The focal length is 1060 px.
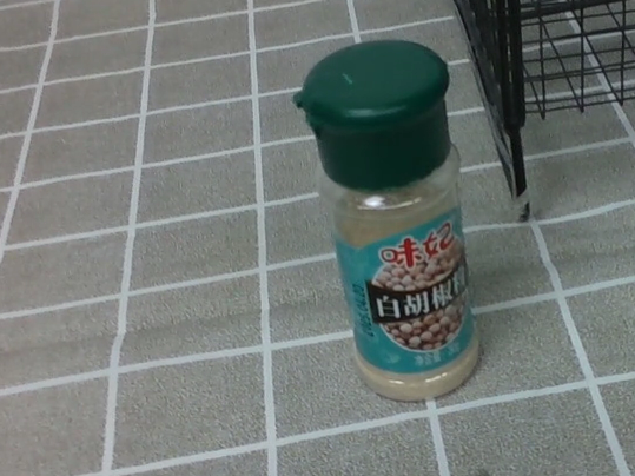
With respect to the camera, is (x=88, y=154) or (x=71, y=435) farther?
(x=88, y=154)

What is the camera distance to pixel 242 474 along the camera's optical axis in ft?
0.996

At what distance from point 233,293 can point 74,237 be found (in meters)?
0.075

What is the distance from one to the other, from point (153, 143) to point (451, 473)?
215mm

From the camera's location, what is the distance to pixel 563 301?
33.3cm

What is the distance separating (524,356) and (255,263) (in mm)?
106

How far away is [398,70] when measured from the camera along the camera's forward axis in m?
0.261

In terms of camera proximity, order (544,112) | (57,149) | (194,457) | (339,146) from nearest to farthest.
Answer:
(339,146) → (194,457) → (544,112) → (57,149)

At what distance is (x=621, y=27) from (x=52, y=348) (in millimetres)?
269

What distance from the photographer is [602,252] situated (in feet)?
1.141

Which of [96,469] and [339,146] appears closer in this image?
[339,146]

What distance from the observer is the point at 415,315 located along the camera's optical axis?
29.1cm

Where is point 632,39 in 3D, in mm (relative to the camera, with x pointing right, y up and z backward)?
(134, 85, -447)

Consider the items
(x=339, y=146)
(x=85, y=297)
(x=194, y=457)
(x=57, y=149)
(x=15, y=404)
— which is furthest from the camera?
(x=57, y=149)

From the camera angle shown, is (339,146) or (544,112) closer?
(339,146)

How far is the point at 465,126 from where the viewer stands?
0.418 meters

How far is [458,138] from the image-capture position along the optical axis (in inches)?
16.28

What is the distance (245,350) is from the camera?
13.50 inches

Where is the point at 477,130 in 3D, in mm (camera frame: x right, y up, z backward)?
(63, 42, -416)

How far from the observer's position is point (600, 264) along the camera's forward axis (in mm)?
344

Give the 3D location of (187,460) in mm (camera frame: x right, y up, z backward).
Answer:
(-37, -64, -311)

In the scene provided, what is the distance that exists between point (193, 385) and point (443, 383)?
0.079 metres

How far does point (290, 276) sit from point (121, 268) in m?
0.063
